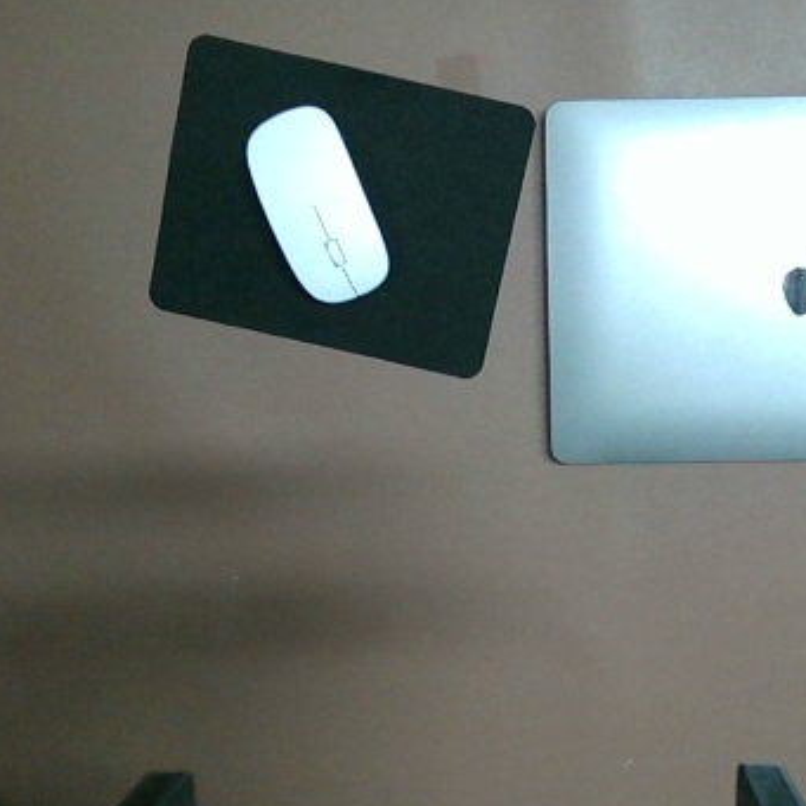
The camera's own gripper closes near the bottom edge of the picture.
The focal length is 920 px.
What is the lateral distance, with direction, from the gripper tips to the white mouse seen at x=310, y=190? 4.5 in left
how far to the laptop seen at x=793, y=277 from the fingertips 17.2 in
Still short of the white mouse seen at x=310, y=190 after the jaws advance 36 in straight ahead? No
up or down, end-effector frame, gripper line to the white mouse seen at x=310, y=190, how far 6.8 in up
